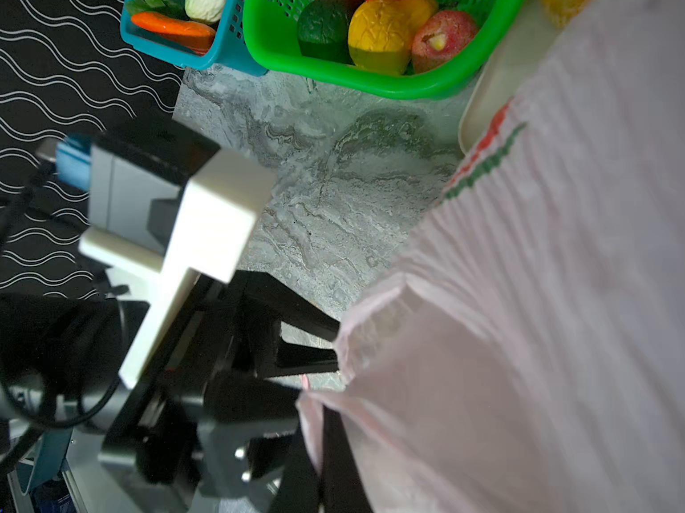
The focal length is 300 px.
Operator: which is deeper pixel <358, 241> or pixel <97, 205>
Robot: Pixel <358, 241>
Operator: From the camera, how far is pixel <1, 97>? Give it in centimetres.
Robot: 38.9 cm
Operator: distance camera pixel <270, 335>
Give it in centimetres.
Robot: 16.5 cm
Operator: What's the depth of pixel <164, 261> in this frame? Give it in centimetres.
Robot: 8.6 cm
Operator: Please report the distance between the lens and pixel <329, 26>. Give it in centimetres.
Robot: 29.5 cm
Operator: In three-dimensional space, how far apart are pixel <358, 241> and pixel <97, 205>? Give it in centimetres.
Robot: 28.0 cm
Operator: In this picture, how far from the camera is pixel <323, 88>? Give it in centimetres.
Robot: 37.0 cm
